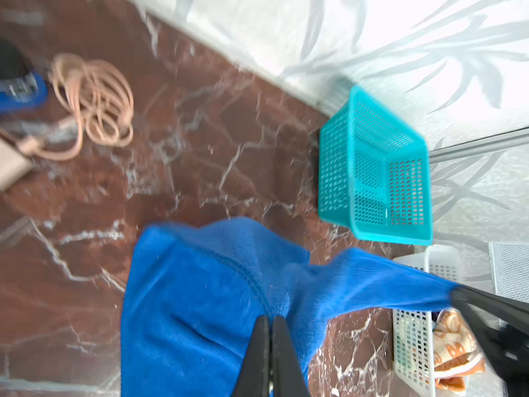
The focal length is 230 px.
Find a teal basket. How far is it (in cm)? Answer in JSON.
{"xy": [370, 166], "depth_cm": 61.0}
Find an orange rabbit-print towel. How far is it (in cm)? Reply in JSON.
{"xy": [454, 344], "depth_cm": 54.3}
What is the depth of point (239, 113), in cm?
38.1
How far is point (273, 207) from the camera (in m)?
0.405
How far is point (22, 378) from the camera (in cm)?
21.0
